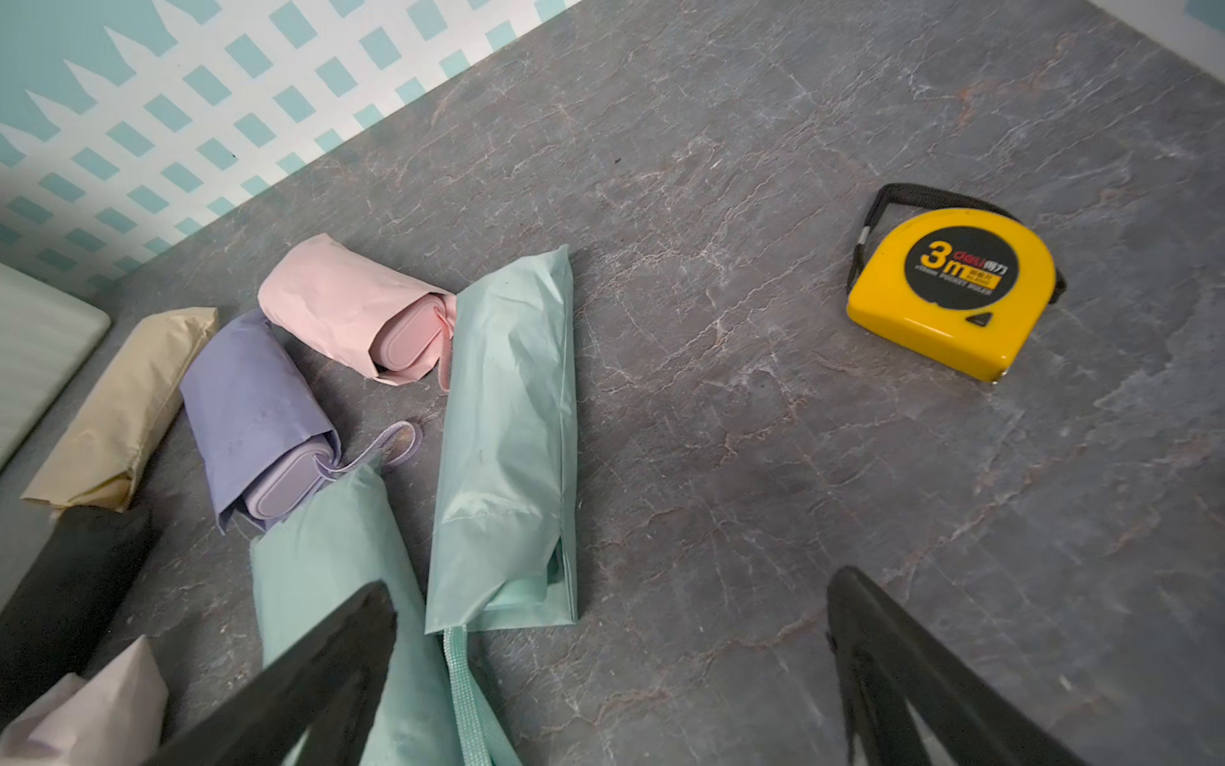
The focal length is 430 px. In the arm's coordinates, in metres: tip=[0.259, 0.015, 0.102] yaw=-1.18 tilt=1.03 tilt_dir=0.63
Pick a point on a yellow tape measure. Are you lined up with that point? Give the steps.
Yellow tape measure: at (959, 280)
Where the gripper would land if it went straight down: (690, 624)
Gap right in the picture ≈ 0.118 m
Gap up in the picture ≈ 0.107 m
Picture right, in the arm's axes = (cos(yaw), sin(yaw)) = (cos(-1.18), sin(-1.18)) = (0.381, -0.925)
Picture up, in the arm's axes = (-sin(yaw), cos(yaw)) = (0.925, 0.381)
Move = gap right * picture right + gap up * picture up = 0.118 * (0.381, -0.925) + 0.107 * (0.925, 0.381) = (0.144, -0.068) m
New position = tip + move = (0.259, 0.015) + (0.144, -0.068) = (0.403, -0.053) m
Distance to move = sqrt(0.144^2 + (-0.068)^2) = 0.159 m
Lined up (within 0.02 m)? 0.159 >= 0.02, so no
